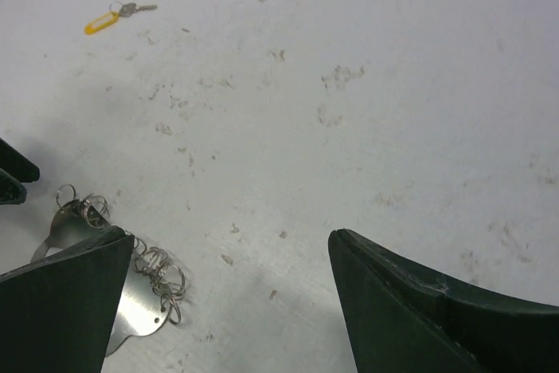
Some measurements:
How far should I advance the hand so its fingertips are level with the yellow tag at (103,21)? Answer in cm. 37.4 cm
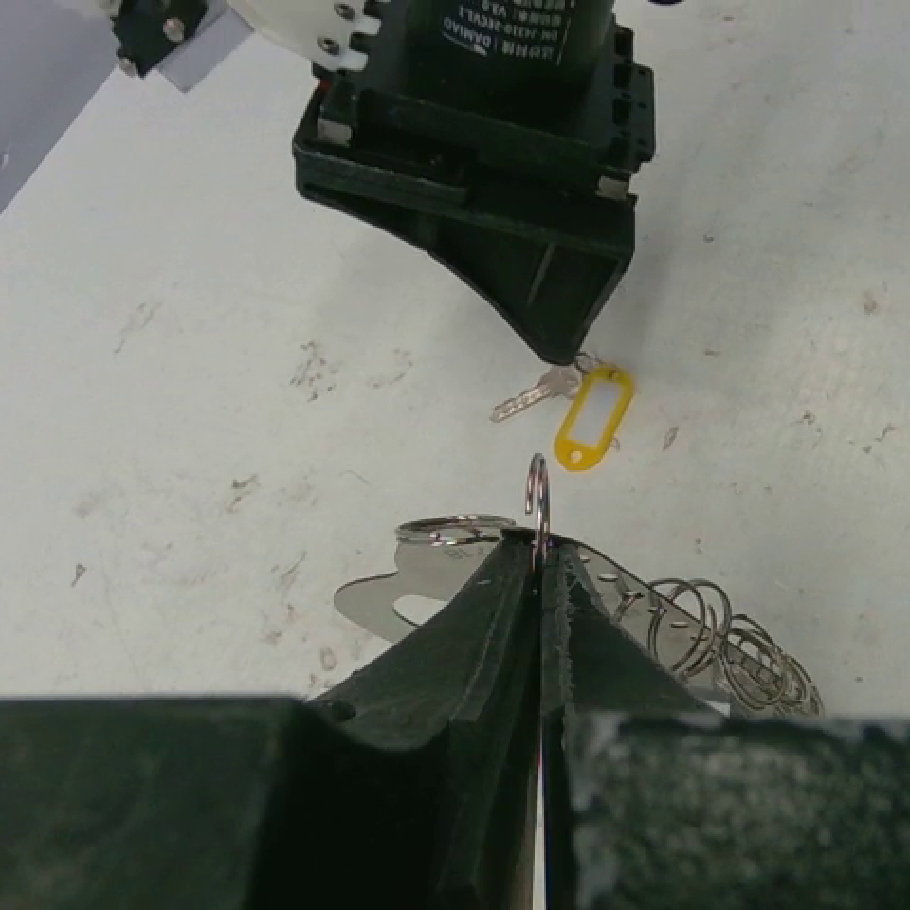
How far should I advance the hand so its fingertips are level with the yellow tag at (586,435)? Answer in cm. 14.8 cm
